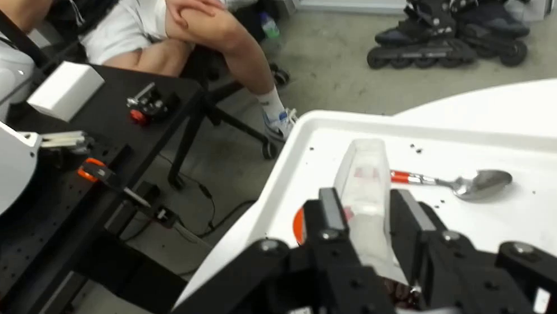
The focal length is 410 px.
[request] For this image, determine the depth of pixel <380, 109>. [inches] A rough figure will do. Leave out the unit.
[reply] 64
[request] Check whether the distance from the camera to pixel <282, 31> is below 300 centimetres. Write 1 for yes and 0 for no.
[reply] 1
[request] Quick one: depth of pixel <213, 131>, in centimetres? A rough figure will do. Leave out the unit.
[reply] 189
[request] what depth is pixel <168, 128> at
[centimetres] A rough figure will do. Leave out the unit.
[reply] 59
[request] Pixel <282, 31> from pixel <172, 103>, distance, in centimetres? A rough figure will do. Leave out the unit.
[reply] 170
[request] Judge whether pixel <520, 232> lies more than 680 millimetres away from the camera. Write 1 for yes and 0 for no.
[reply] 0
